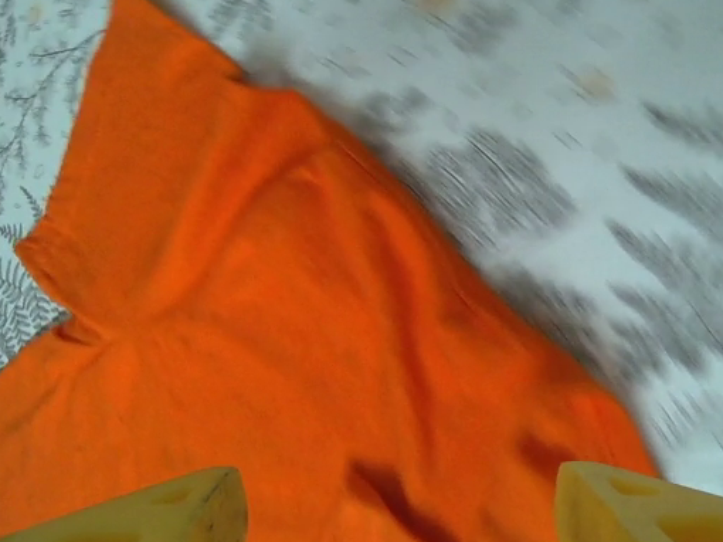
Q: Quick one: depth of the surface at (703, 73) in centimetres?
A: 15.9 cm
Q: Quick one: depth of the surface at (709, 236) in centimetres?
A: 16.1 cm
Q: Quick one: depth of the surface at (438, 27) in centimetres?
A: 19.8 cm
Q: Quick one: depth of the surface at (452, 83) in centimetres?
A: 19.7 cm
